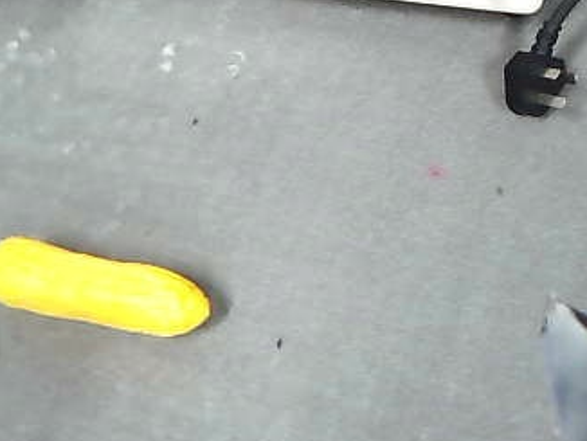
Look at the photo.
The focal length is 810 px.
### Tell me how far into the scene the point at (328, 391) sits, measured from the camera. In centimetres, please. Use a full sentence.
From the viewpoint of this photo, the point at (328, 391) is 41.5 cm away.

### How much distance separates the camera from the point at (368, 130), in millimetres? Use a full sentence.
The camera is separated from the point at (368, 130) by 485 mm.

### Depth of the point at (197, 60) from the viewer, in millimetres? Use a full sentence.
The camera is separated from the point at (197, 60) by 537 mm.

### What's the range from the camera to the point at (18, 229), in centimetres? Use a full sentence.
The point at (18, 229) appears at a camera distance of 49.7 cm.

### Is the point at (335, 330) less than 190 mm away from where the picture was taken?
no

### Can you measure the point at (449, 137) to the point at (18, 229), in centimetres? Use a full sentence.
The point at (18, 229) lies at a distance from the point at (449, 137) of about 26.6 cm.

